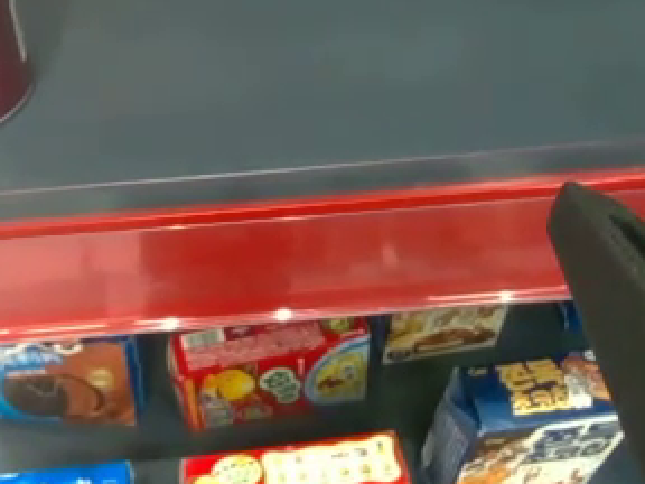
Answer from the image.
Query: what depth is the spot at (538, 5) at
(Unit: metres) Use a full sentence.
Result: The spot at (538, 5) has a depth from the camera of 0.286 m.
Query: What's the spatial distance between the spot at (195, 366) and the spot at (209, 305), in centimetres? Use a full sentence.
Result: The segment joining the spot at (195, 366) and the spot at (209, 305) has a length of 32.0 cm.
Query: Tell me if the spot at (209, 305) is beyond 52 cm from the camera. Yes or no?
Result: No.
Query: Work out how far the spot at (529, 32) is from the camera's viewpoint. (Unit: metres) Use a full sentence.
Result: Along the camera's viewing axis, the spot at (529, 32) is 0.274 m out.
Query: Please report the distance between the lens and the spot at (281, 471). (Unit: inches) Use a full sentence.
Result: Along the camera's viewing axis, the spot at (281, 471) is 19.2 in out.
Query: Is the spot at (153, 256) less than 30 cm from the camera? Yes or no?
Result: Yes.
